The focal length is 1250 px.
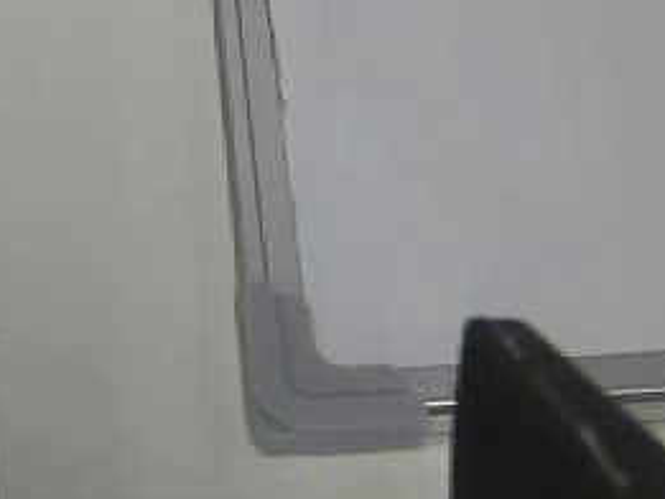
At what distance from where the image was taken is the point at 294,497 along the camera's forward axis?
34.4 centimetres

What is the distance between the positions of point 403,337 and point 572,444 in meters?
0.27

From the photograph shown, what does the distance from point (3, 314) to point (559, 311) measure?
0.16 metres

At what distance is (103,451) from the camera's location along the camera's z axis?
0.35 m

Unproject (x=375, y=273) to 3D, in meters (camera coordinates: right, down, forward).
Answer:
(0.012, 0.007, 0.376)

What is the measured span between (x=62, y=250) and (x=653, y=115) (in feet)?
0.62

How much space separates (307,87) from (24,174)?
0.10 meters

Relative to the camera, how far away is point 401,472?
34.9 centimetres

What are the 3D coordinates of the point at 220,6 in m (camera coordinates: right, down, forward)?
(-0.038, -0.084, 0.430)

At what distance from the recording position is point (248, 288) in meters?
0.37

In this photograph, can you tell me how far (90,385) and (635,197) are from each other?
6.76 inches

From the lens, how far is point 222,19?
16.81 inches

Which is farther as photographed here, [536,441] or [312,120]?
[312,120]

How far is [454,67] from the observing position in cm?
41.8

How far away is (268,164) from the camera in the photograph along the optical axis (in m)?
0.40

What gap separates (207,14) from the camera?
1.413 feet

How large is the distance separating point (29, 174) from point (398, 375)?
0.13 metres

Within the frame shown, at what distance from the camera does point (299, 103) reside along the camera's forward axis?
408 millimetres

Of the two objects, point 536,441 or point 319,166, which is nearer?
point 536,441

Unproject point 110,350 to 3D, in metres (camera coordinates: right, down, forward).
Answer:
(-0.064, 0.029, 0.363)
